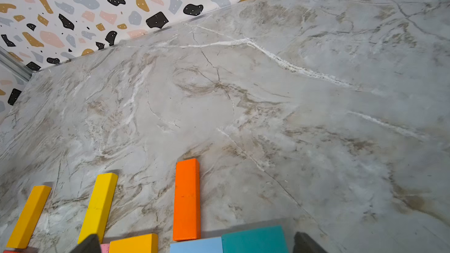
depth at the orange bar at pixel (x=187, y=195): 24.8 centimeters
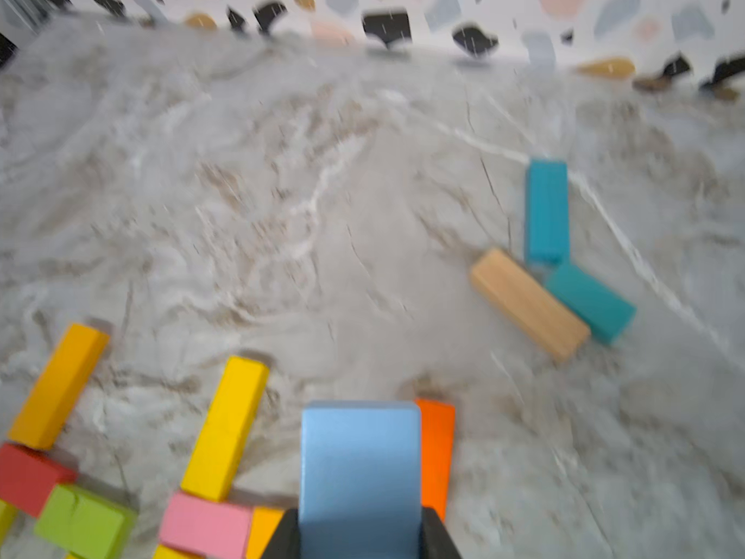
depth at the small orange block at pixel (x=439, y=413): 24.6 centimeters
